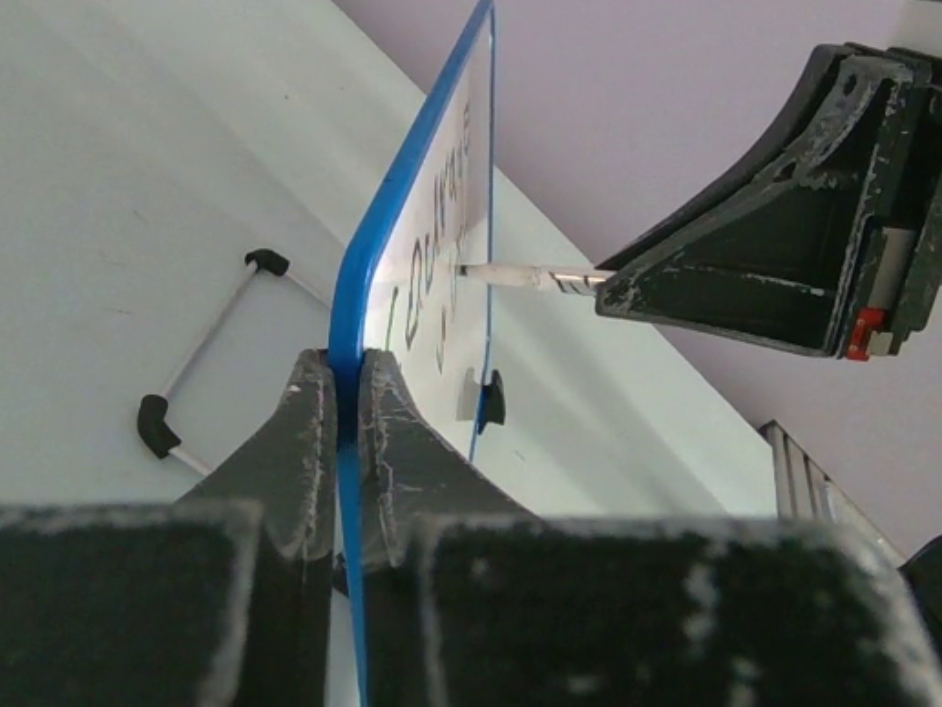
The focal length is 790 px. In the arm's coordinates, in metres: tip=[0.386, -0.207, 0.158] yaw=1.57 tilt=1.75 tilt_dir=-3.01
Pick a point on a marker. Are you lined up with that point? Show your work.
Marker: pixel (513, 273)
Where the gripper would land, going straight down: (33, 698)
Gap right in the image ~ 0.099 m
Gap up in the image ~ 0.141 m
Image right, in the arm's axes = (cos(yaw), sin(yaw)) = (cos(1.57), sin(1.57)) = (0.001, 1.000)
Image up, in the arm's axes = (-sin(yaw), cos(yaw)) = (-1.000, 0.001)
Move = gap right * image right + gap up * image up = 0.099 * (0.001, 1.000) + 0.141 * (-1.000, 0.001) = (-0.141, 0.099) m
New position = tip + move = (0.386, -0.207) + (-0.141, 0.099) = (0.245, -0.108) m
Length of the move = sqrt((-0.141)**2 + 0.099**2) = 0.172 m
Lined up (within 0.02 m)? 0.172 >= 0.02, so no
